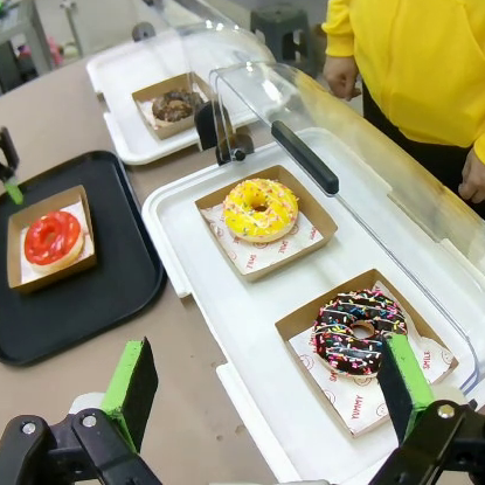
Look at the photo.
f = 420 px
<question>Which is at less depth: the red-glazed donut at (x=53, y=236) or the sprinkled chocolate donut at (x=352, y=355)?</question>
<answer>The nearer one is the sprinkled chocolate donut.</answer>
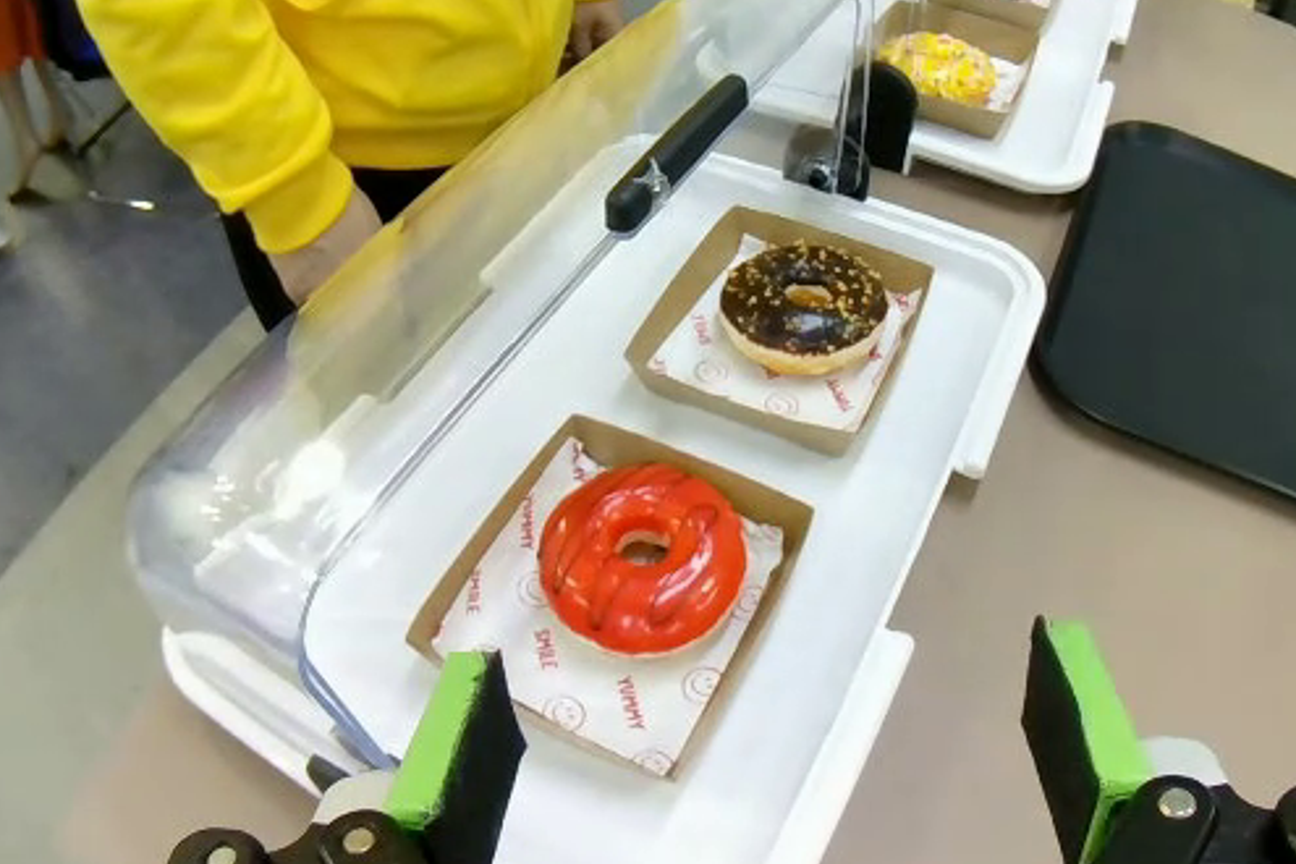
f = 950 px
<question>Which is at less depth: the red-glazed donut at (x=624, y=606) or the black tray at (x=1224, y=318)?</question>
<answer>The nearer one is the red-glazed donut.</answer>
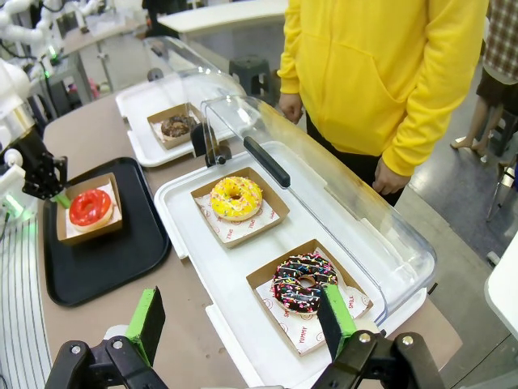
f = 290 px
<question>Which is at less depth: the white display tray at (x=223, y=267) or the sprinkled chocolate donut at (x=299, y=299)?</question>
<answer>The nearer one is the sprinkled chocolate donut.</answer>
